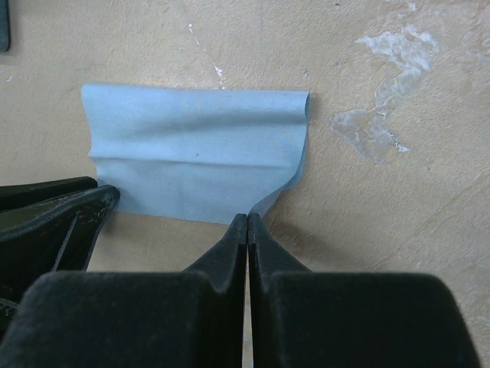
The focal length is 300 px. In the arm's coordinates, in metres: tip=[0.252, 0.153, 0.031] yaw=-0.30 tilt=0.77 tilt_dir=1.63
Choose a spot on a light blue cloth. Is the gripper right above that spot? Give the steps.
Light blue cloth: at (201, 155)
Going straight down, the gripper lands at: (259, 210)
Error right in the image: about -0.033 m
Error up in the image: about 0.030 m
Image right, in the arm's axes = (cos(yaw), sin(yaw)) = (cos(-0.30), sin(-0.30)) = (0.955, -0.296)
Image up, in the arm's axes = (-sin(yaw), cos(yaw)) = (0.296, 0.955)
Move = error right * image right + error up * image up = -0.033 * (0.955, -0.296) + 0.030 * (0.296, 0.955) = (-0.023, 0.038) m
New position = tip + move = (0.252, 0.153) + (-0.023, 0.038) = (0.229, 0.191) m
Distance to move = sqrt((-0.023)^2 + 0.038^2) = 0.044 m
Lined up (within 0.02 m)? 0.044 >= 0.02, so no
